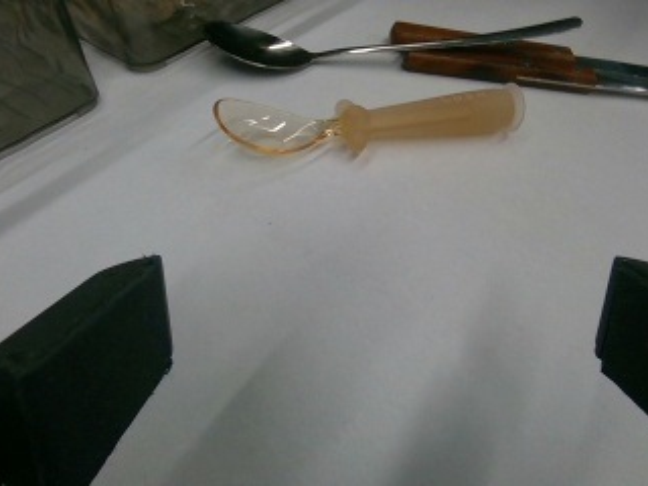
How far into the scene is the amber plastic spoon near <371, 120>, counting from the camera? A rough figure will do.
18 centimetres
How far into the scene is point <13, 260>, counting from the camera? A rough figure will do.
14 centimetres
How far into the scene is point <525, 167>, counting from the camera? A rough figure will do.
18 centimetres
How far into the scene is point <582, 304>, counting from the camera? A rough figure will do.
14 centimetres
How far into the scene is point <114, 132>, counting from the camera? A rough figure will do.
18 centimetres
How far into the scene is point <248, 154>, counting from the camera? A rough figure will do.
18 centimetres
